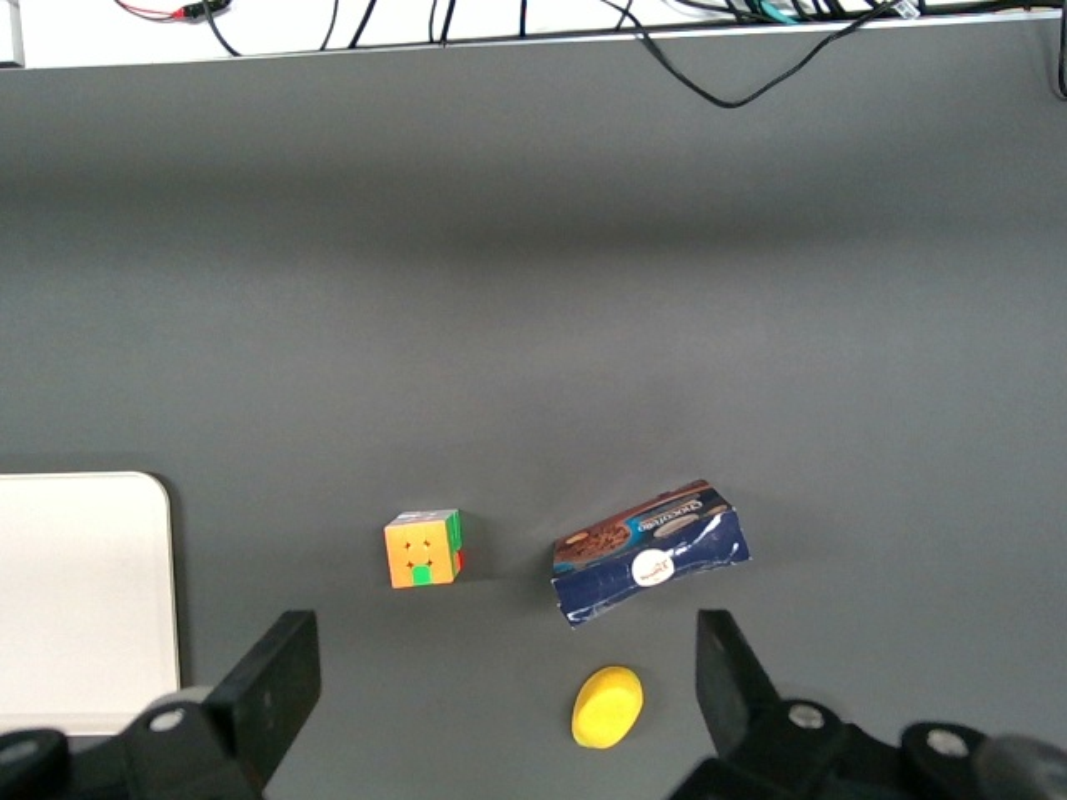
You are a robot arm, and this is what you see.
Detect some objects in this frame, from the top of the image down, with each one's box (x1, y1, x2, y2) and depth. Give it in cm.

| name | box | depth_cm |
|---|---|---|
| rubik's cube | [385, 510, 463, 588] | 56.9 |
| yellow oval object | [572, 667, 644, 748] | 60.6 |

